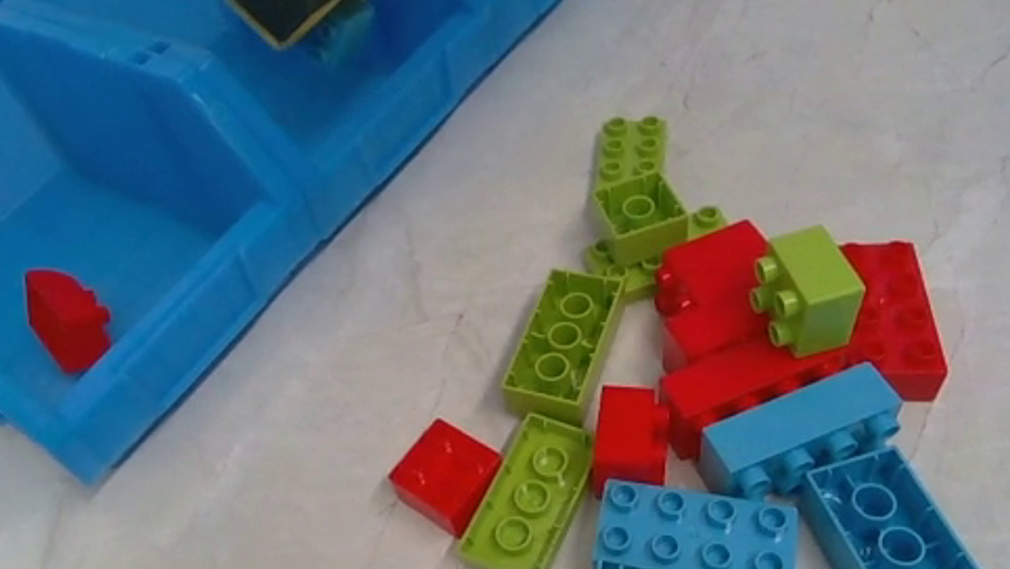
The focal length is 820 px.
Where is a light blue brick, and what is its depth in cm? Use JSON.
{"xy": [676, 532], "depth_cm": 27.5}
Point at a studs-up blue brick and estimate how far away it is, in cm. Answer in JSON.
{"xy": [760, 452], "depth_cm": 27.2}
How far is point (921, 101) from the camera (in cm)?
39.2
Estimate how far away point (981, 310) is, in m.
0.320
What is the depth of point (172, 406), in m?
0.380
